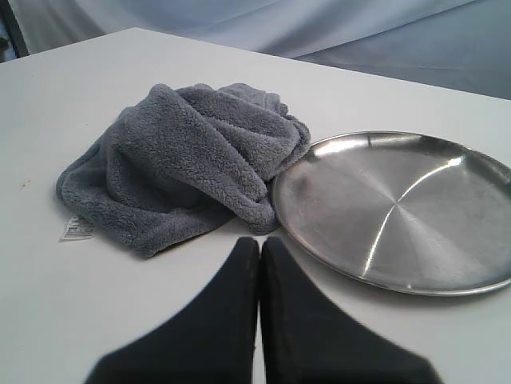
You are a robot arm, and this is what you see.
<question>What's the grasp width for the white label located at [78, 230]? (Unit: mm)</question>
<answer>approximately 30 millimetres</answer>
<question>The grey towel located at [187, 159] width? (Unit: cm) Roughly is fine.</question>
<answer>approximately 15 centimetres</answer>
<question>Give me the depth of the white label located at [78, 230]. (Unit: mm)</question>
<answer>approximately 408 millimetres</answer>
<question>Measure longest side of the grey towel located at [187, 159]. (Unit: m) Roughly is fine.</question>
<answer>approximately 0.29 metres</answer>
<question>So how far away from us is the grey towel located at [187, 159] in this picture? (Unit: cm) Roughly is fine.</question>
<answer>approximately 36 centimetres</answer>
